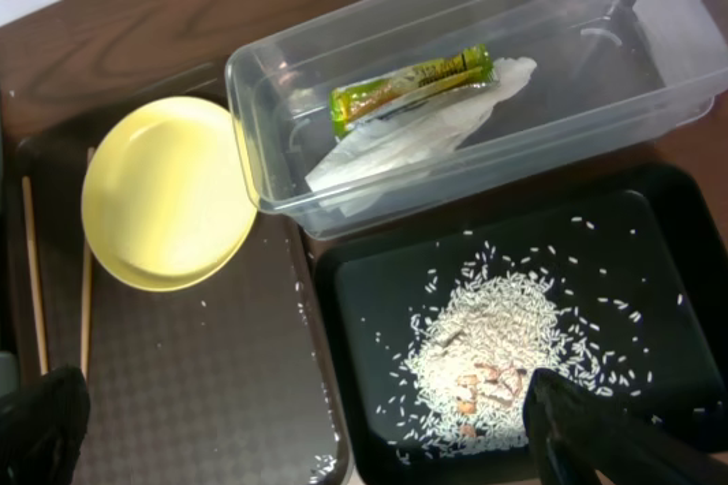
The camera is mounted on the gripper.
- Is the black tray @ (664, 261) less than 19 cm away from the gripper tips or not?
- No.
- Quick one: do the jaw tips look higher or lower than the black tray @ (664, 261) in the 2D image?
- Lower.
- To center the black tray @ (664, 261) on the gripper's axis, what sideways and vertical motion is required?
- 26.5 cm to the right, 7.4 cm down.
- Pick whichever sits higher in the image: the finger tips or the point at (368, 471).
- The finger tips.
